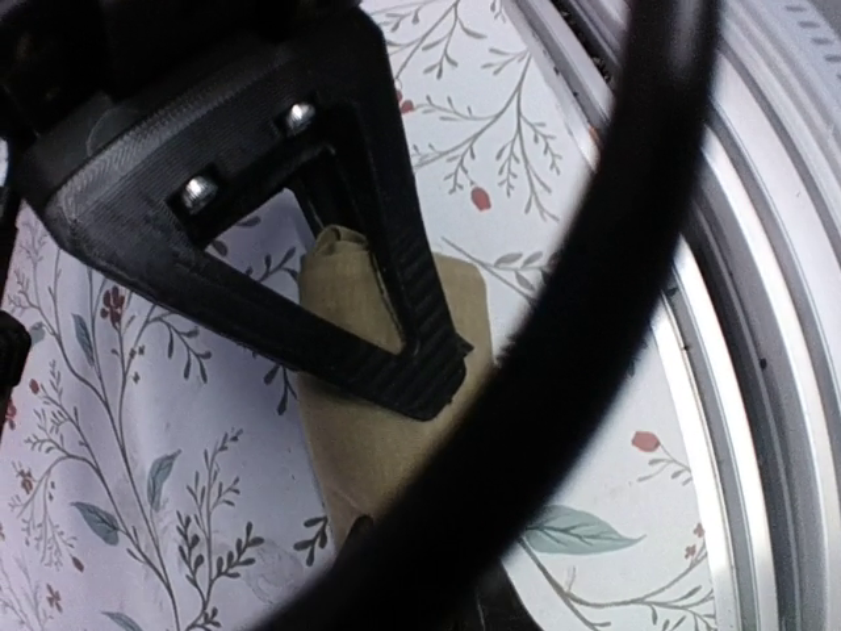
**sideways offset the roll at (344,441) vs gripper
Use cm. Count right as positive.**
-1.5

**How far ahead of your fingertips is the roll at (344,441), counting only the way the gripper faces? Use cm.**
0.6

**In the wrist-mounted camera's picture, how far above or below the tool's aim does the roll at (344,441) appear? Use cm. Count up as positive.**
2.5

